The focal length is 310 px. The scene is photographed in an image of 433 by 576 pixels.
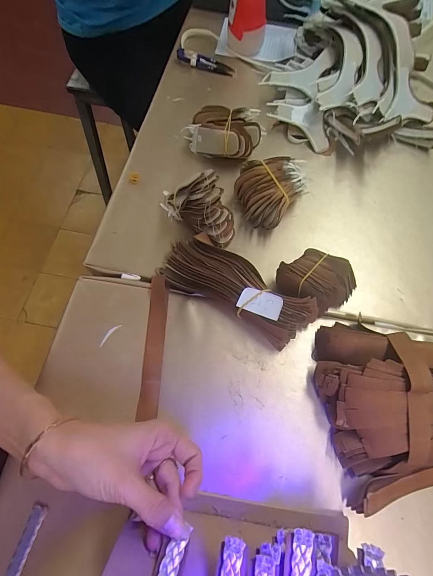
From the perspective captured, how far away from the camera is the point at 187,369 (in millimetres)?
342

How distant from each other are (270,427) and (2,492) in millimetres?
271

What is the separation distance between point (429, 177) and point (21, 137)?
144.2 cm

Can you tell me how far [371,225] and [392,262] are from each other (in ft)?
0.205

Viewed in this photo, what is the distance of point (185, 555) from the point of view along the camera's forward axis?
0.672ft

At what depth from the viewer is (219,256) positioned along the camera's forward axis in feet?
1.211

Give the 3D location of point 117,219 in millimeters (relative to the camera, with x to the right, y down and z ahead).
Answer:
(-131, -89, 428)

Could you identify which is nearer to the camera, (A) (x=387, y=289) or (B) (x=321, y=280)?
(B) (x=321, y=280)

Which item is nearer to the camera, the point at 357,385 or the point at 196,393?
the point at 357,385

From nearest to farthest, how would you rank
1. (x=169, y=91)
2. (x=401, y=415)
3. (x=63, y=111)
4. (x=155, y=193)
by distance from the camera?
(x=401, y=415)
(x=155, y=193)
(x=169, y=91)
(x=63, y=111)

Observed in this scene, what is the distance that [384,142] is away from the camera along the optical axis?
471mm

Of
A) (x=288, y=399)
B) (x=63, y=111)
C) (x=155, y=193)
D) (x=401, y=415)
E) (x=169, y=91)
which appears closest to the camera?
(x=401, y=415)

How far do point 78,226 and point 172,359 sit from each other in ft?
3.547

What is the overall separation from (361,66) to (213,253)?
361 millimetres

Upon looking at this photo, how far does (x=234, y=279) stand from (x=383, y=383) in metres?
0.188

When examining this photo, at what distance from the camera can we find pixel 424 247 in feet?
1.355

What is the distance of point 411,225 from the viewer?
425 millimetres

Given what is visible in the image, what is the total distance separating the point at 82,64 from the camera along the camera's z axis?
2.598 feet

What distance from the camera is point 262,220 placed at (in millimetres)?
405

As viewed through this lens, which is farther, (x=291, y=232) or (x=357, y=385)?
(x=291, y=232)

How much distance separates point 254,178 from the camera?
0.404 m

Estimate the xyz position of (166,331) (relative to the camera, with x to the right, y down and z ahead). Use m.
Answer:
(-0.056, 0.052, 0.359)

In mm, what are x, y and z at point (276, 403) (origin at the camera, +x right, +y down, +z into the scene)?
(67, 129, 326)
